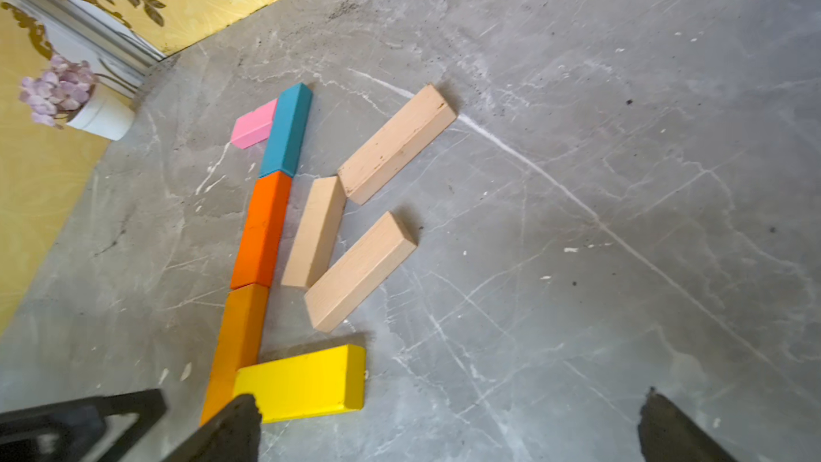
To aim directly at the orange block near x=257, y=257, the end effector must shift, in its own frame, down.
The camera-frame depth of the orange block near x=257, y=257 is 292 mm.
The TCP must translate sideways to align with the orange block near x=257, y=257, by 139 mm left.
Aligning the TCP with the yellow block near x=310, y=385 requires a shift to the left.
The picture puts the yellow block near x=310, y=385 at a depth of 215 mm.
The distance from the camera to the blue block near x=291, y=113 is 352 mm.
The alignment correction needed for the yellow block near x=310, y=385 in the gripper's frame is 73 mm left and 96 mm down.
